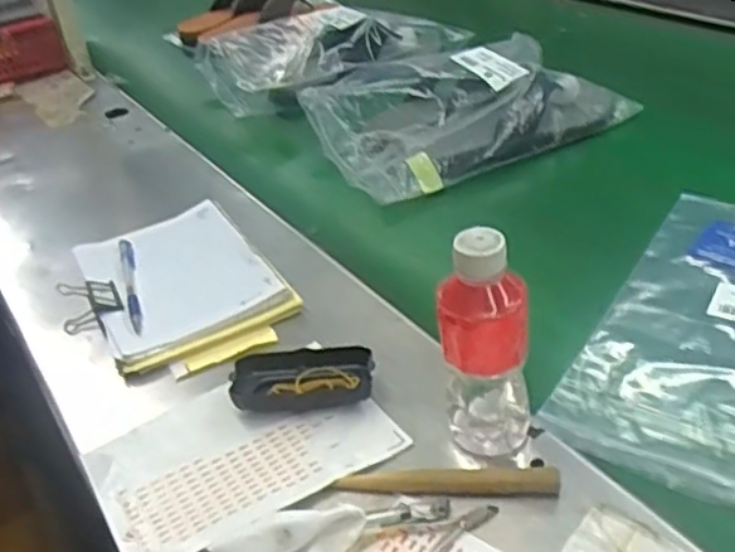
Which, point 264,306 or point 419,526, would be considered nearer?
point 419,526

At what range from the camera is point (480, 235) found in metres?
0.476

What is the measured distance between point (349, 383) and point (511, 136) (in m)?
0.435

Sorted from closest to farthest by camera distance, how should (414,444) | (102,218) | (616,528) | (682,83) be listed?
1. (616,528)
2. (414,444)
3. (682,83)
4. (102,218)

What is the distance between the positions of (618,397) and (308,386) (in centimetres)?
24.2

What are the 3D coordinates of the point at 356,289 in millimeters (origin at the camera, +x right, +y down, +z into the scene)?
(-10, 12, 727)

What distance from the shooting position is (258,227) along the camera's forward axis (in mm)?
835

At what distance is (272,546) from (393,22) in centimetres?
96.1

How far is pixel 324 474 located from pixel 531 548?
150mm

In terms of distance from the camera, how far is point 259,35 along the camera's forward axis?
48.04 inches

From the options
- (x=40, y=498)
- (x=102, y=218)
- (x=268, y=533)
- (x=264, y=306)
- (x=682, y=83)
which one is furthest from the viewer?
(x=40, y=498)

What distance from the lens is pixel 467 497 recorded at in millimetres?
525

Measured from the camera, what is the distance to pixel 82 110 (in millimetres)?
1226

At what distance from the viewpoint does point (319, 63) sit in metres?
1.130

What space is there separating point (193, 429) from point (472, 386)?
22.7 cm

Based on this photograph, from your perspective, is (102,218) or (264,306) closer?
(264,306)

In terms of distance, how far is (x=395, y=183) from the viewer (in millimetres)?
877

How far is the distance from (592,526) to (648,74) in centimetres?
81.3

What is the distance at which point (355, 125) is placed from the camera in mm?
992

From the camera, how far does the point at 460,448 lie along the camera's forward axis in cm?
56.6

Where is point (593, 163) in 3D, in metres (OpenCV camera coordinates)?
(0.267, -0.133, 0.915)

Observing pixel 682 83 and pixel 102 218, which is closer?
pixel 682 83

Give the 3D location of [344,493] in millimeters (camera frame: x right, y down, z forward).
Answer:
(-16, 151, 539)
